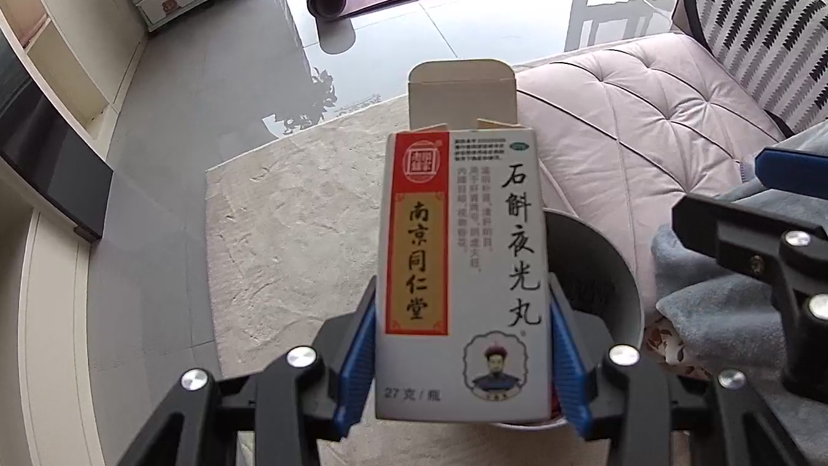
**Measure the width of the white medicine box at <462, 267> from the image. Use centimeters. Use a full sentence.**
Width-wise, the white medicine box at <462, 267> comes in at 4.7 cm.

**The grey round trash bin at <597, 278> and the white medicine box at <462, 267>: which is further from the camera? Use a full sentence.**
Out of the grey round trash bin at <597, 278> and the white medicine box at <462, 267>, the one further from the camera is the grey round trash bin.

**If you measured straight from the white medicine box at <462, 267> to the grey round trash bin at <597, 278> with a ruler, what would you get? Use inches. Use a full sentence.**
Between the white medicine box at <462, 267> and the grey round trash bin at <597, 278>, the distance is 12.9 in.

